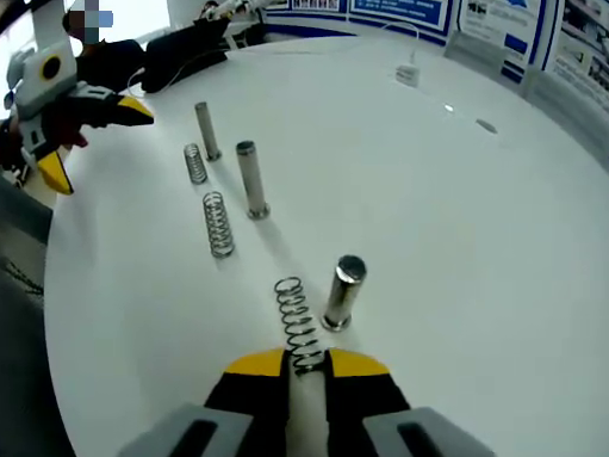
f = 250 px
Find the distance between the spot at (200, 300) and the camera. About 13.9 centimetres from the camera.
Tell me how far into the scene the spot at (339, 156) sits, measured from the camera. Close to 22.6 centimetres.
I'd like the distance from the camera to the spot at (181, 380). Depth: 10.8 centimetres.
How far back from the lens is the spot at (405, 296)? Close to 14.0 centimetres.
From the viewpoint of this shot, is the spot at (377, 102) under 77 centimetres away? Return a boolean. True
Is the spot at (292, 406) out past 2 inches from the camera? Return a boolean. True
